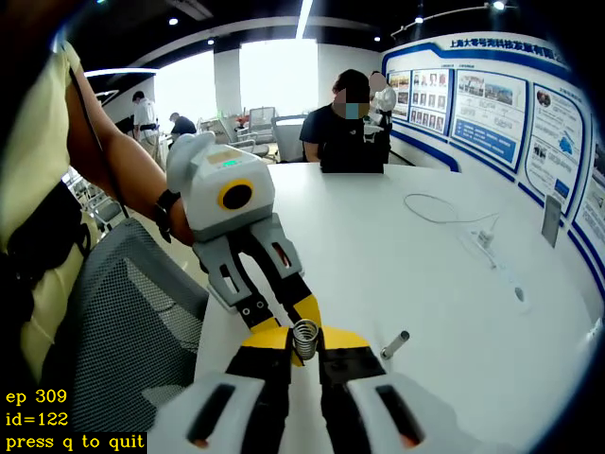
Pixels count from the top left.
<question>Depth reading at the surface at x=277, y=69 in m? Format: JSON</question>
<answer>{"answer_m": 3.10}</answer>
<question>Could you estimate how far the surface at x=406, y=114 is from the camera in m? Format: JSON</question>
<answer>{"answer_m": 2.95}</answer>
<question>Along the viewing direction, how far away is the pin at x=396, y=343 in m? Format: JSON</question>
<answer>{"answer_m": 0.17}</answer>
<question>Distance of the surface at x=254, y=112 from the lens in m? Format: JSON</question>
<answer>{"answer_m": 2.86}</answer>
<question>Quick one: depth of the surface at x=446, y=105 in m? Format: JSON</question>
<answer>{"answer_m": 1.86}</answer>
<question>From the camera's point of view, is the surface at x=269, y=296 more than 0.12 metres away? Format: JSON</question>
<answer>{"answer": true}</answer>
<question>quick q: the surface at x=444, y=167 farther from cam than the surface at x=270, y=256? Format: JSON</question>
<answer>{"answer": true}</answer>
